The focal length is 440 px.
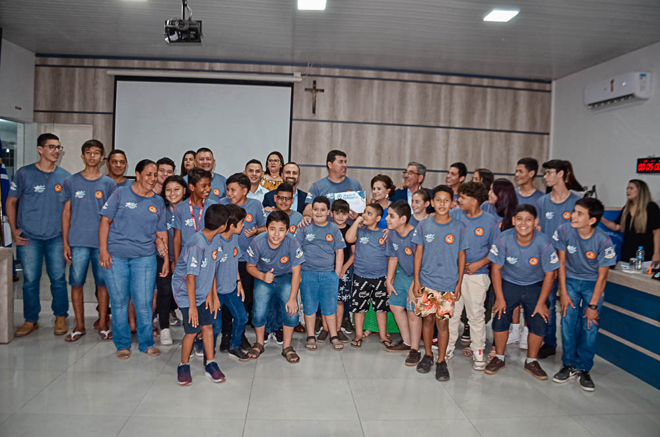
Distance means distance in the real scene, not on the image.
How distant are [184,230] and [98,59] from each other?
205 inches

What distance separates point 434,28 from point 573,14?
4.92ft

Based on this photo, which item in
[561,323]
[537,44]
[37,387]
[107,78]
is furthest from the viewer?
[107,78]

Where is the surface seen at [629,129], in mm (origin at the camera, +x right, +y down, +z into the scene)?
(4084, -1208, 6027)

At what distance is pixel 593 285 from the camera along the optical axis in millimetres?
3129

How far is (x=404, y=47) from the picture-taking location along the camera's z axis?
6.17 meters

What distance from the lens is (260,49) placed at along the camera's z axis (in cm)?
648

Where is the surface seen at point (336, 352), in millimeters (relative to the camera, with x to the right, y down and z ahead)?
(56, 1071, 3549)

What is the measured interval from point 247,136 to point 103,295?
164 inches

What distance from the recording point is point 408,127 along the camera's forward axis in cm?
741

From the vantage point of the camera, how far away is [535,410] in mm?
2666

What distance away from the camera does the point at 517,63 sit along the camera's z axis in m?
6.71

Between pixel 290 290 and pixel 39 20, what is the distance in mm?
4997

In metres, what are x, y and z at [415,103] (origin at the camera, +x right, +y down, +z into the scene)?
(1.42, -1.92, 7.38)

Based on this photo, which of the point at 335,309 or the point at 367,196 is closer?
the point at 335,309

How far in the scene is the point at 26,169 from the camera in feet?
11.9

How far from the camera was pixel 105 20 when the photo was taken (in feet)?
17.9

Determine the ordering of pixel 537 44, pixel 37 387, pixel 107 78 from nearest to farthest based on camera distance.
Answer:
1. pixel 37 387
2. pixel 537 44
3. pixel 107 78

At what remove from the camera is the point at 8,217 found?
3.66m

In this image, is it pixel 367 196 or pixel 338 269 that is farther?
pixel 367 196

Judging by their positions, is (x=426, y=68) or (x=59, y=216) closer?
(x=59, y=216)

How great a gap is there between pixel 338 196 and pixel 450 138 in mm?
4213

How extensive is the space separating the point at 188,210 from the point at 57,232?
1.23 metres
